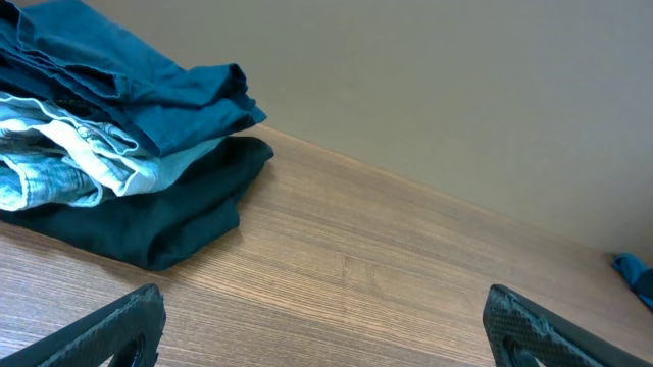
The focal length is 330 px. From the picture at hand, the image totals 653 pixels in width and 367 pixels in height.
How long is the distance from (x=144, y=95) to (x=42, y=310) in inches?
6.66

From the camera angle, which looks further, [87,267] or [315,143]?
[315,143]

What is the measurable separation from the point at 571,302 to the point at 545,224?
0.795ft

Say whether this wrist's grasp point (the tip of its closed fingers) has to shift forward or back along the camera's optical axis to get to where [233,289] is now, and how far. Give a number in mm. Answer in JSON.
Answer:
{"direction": "forward", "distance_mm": 197}

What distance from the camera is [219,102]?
34.4 cm

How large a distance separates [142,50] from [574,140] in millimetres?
724

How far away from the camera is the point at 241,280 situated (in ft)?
0.995

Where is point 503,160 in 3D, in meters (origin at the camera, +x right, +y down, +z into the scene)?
(0.338, -0.046, 0.632)

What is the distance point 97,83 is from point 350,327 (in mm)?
297

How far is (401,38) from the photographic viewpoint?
0.525 meters

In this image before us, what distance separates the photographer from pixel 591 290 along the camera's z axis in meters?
0.569

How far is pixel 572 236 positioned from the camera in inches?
28.53

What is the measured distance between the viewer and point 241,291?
0.294 m

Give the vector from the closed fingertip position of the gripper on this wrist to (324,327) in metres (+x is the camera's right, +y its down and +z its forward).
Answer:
(-0.001, 0.095, 0.201)

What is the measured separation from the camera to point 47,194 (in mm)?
240

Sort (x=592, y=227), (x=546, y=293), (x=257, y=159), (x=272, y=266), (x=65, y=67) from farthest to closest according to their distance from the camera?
(x=592, y=227) → (x=546, y=293) → (x=257, y=159) → (x=272, y=266) → (x=65, y=67)

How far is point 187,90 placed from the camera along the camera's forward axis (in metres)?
0.343

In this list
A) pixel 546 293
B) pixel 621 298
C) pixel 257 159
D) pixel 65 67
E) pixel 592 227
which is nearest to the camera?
pixel 65 67

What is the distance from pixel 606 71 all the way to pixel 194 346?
2.302ft

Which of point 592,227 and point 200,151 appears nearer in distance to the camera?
point 200,151

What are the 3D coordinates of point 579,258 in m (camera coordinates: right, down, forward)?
(0.512, 0.151, 0.668)

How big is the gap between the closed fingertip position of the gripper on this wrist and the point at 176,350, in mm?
192

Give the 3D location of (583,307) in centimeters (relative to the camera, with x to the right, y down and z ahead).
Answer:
(39.6, 19.1, 50.8)

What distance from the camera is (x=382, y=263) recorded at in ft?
1.328

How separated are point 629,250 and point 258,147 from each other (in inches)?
33.62

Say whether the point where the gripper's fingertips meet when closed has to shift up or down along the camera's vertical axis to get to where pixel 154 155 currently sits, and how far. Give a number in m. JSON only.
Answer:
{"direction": "up", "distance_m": 0.057}

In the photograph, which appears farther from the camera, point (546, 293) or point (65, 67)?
point (546, 293)
